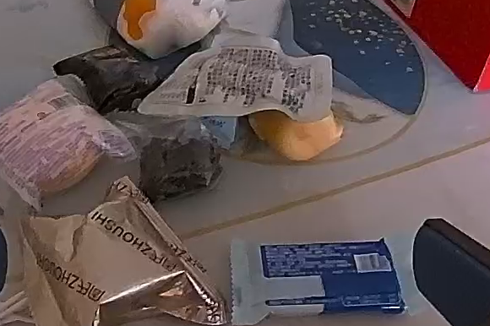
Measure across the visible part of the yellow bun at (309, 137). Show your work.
Physical size ≈ 4.9 cm
Opposite edges: (257, 137), (340, 137)
Size in the image = 340 - 257 = 83 px
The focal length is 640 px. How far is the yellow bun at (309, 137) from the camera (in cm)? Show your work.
Distance = focal length · physical size / size in the image = 640 · 4.9 / 83 = 37.8 cm
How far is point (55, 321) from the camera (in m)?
0.26
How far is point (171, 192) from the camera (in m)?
0.34
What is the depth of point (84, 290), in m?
0.26
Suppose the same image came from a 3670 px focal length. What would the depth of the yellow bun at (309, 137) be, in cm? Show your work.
Distance = focal length · physical size / size in the image = 3670 · 4.9 / 83 = 216.7 cm
